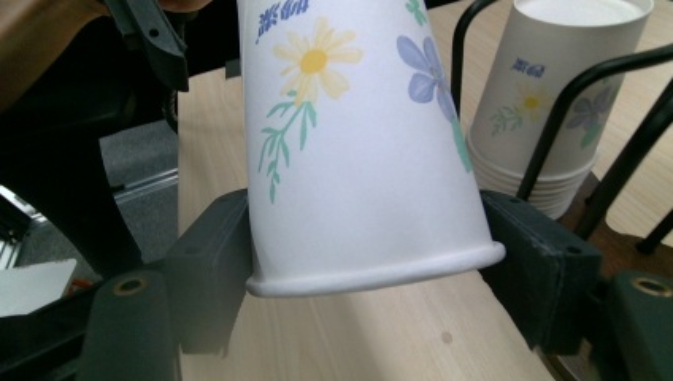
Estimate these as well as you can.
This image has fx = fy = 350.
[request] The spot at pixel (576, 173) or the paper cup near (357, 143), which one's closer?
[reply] It looks like the paper cup near (357, 143) is nearer.
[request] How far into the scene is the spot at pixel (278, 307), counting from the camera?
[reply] It's roughly 21.9 cm from the lens.
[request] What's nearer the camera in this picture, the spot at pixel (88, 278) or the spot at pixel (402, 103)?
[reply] The spot at pixel (402, 103) is closest.
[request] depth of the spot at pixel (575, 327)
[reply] Around 6.7 cm.
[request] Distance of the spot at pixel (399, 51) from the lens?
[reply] Looks like 6.5 cm.
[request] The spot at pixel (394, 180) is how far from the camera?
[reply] I'd say 6.0 cm.
